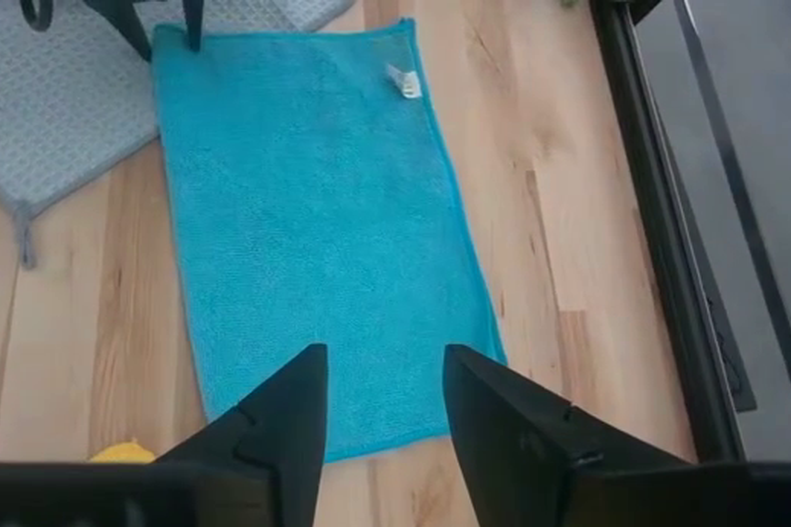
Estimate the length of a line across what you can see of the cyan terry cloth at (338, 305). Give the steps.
Physical span ≈ 29.6 cm
Endpoints: (284, 34), (368, 452)
Span in the image = √((368 − 284)² + (452 − 34)²) = 426 px
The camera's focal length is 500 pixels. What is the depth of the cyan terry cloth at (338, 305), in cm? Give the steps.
Distance from the camera = focal length × physical span / span in the image = 500 × 29.6 / 426 = 34.7 cm
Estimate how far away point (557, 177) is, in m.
0.391
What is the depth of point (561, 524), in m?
0.060
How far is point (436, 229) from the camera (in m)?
0.347
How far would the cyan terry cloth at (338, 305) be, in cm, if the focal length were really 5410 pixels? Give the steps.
Distance from the camera = focal length × physical span / span in the image = 5410 × 29.6 / 426 = 375.9 cm
